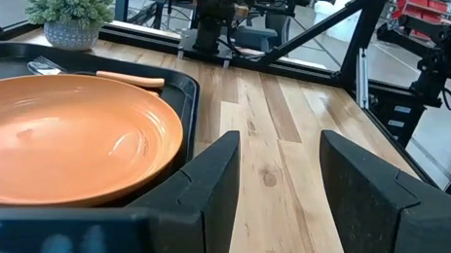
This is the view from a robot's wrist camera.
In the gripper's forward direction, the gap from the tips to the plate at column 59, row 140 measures 22 cm.
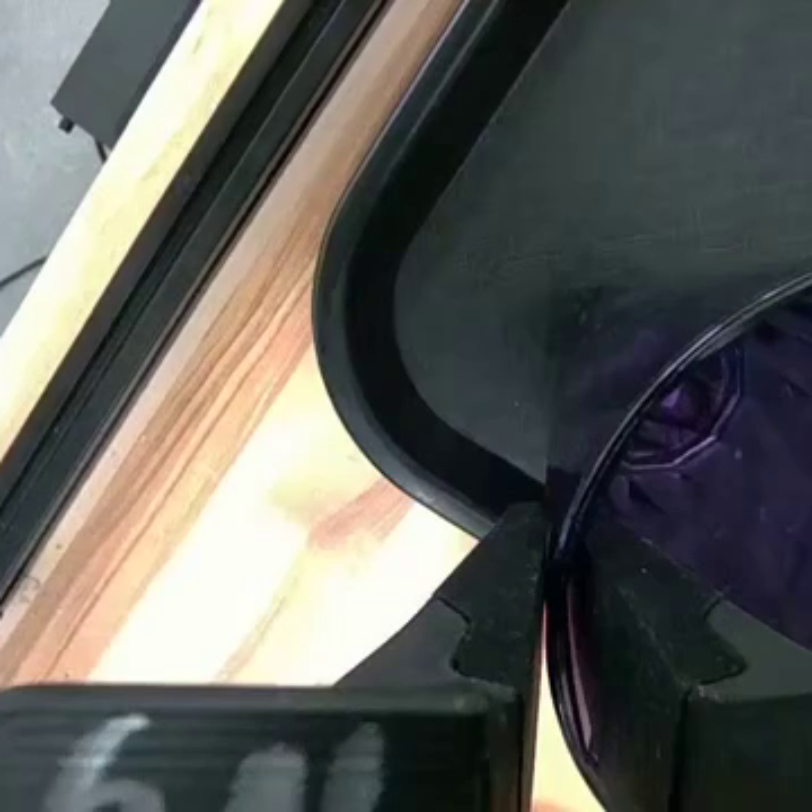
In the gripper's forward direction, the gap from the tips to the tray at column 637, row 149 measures 14 cm.
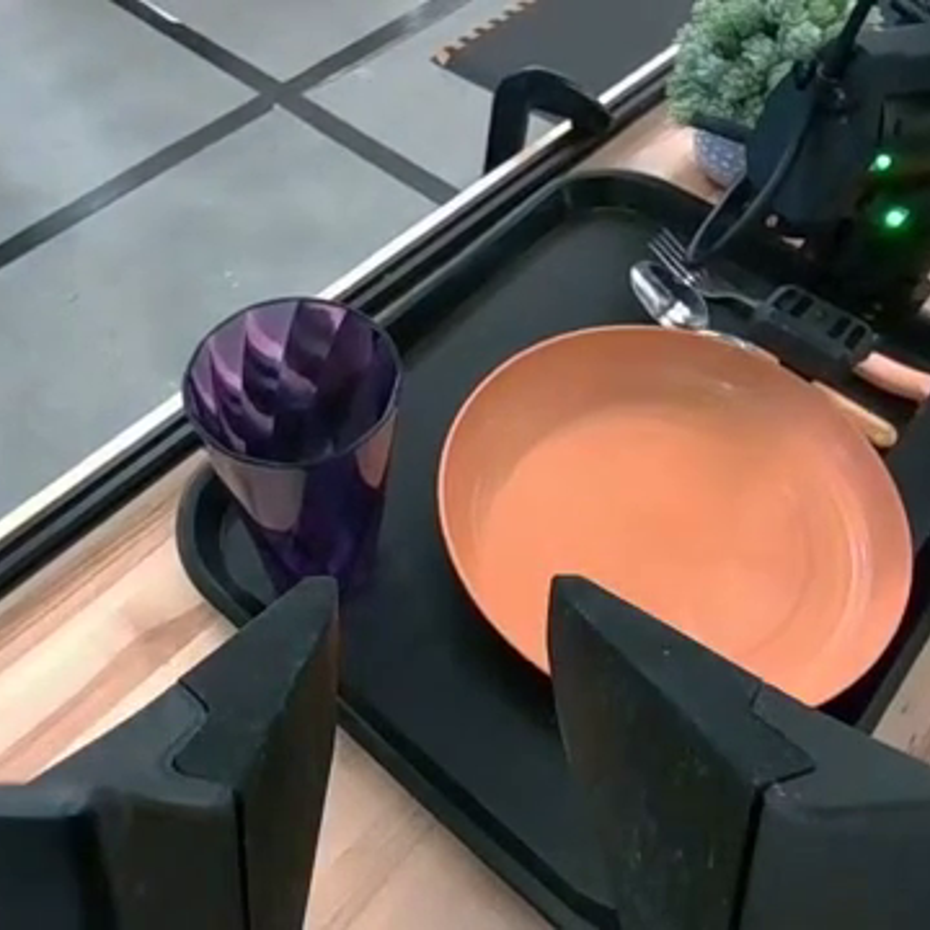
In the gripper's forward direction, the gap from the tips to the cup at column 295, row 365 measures 27 cm.
